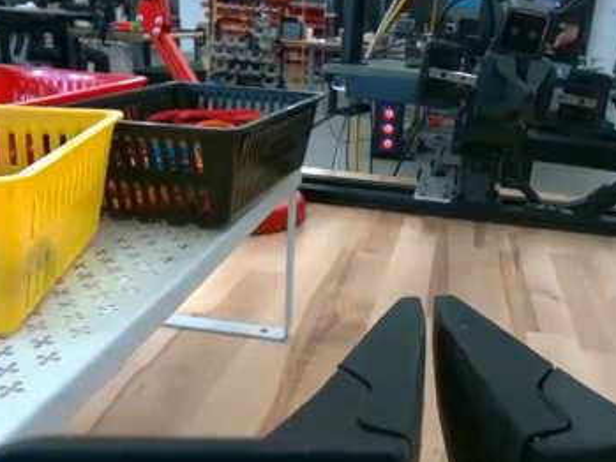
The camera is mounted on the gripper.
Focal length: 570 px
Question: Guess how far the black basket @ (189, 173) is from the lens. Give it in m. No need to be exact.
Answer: approximately 0.28 metres

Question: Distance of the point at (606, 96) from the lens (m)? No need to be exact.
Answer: approximately 0.54 metres

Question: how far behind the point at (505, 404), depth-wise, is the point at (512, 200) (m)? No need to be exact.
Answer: approximately 0.70 metres

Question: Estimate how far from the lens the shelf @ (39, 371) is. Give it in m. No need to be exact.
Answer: approximately 0.18 metres

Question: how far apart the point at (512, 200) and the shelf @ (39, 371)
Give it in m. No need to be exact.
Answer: approximately 0.69 metres

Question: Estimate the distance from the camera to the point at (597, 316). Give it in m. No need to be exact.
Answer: approximately 0.50 metres

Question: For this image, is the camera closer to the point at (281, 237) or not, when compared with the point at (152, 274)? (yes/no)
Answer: no

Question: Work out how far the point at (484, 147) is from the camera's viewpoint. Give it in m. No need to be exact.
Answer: approximately 0.71 metres

